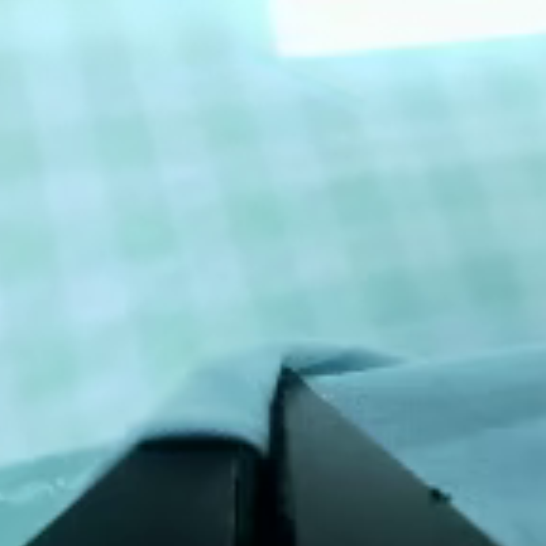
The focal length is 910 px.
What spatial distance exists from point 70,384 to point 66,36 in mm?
257

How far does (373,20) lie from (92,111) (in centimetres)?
23.2

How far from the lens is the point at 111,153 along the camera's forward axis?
0.618 meters

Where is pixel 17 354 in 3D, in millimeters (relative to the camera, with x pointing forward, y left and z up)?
(551, 154, -49)

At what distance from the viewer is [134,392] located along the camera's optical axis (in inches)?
21.80

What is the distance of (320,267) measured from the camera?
2.009 feet

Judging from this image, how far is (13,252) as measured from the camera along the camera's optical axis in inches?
22.75

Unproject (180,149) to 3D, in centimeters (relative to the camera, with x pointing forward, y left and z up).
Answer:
(63.0, 6.4, 8.5)

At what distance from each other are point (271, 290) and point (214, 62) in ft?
0.596

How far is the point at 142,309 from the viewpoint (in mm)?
577

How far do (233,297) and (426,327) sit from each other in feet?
0.429

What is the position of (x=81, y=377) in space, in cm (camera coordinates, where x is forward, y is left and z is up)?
(55.2, 11.6, -6.3)

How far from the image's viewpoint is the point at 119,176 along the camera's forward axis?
24.15 inches

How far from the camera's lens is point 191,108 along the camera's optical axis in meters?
0.644

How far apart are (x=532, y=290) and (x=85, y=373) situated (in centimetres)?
31.0

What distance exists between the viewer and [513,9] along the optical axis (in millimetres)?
729

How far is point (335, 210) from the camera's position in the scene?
2.075 feet

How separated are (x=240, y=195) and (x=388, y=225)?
0.345 ft
